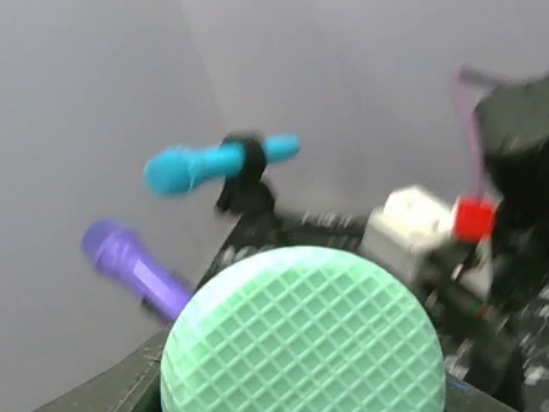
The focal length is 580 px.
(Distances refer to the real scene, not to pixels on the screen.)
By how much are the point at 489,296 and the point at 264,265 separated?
286 millimetres

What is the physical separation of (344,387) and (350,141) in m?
0.906

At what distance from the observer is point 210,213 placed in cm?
106.4

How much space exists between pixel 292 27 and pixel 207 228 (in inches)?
14.92

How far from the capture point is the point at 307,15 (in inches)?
34.00

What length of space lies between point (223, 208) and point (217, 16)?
0.374m

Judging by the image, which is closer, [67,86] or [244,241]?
[67,86]

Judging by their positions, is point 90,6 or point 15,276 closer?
point 15,276

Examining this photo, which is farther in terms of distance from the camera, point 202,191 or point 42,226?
point 202,191

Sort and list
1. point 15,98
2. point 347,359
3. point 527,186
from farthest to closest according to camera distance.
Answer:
1. point 15,98
2. point 527,186
3. point 347,359

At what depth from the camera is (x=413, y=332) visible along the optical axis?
0.295 feet

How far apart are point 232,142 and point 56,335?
35.9 cm

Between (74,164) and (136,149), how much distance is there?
122 millimetres

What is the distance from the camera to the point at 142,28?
2.930 feet

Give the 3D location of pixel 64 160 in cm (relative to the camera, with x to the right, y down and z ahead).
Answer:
(-27.5, -5.8, 77.5)

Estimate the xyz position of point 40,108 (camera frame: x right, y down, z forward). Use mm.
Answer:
(-291, -119, 741)

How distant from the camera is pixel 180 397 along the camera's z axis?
0.087m

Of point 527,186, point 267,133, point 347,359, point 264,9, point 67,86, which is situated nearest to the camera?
point 347,359

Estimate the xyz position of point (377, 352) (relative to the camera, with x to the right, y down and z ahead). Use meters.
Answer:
(0.016, 0.023, 0.089)

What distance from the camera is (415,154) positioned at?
93.9 centimetres

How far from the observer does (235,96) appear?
1.020 metres

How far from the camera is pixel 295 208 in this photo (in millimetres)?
1135

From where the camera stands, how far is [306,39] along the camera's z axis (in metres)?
0.888
